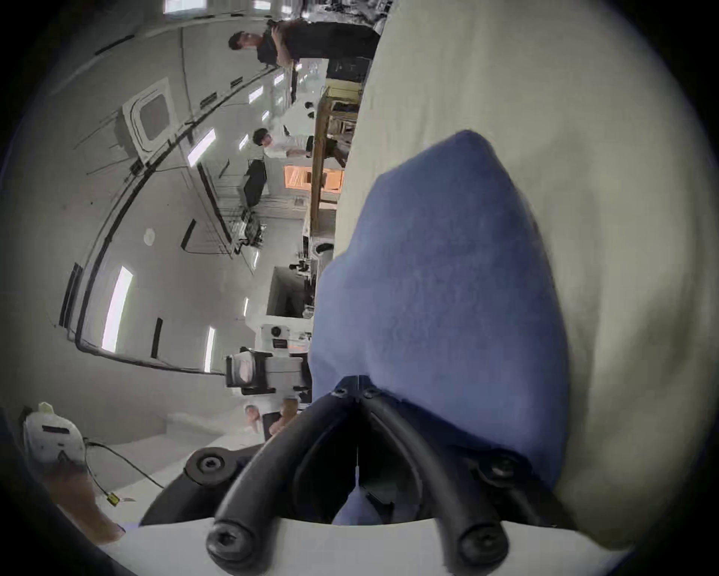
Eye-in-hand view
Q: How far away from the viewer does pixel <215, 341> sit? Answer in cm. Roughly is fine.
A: 555
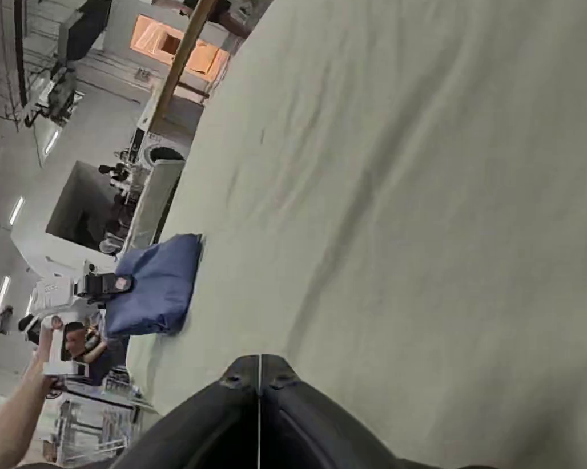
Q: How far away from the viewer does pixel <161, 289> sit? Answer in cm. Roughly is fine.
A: 49
